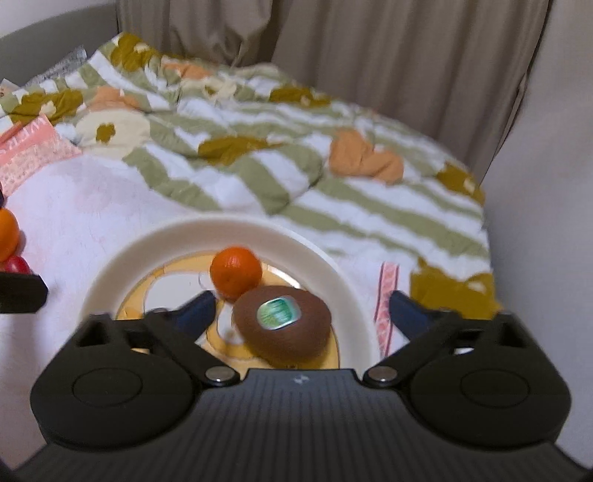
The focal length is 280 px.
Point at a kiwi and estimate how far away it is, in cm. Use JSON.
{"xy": [282, 323], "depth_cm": 14.9}
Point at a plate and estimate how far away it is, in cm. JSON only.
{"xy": [111, 266], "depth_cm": 16.2}
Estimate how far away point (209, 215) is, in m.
0.210
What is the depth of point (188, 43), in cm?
105.5
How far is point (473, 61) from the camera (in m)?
0.821
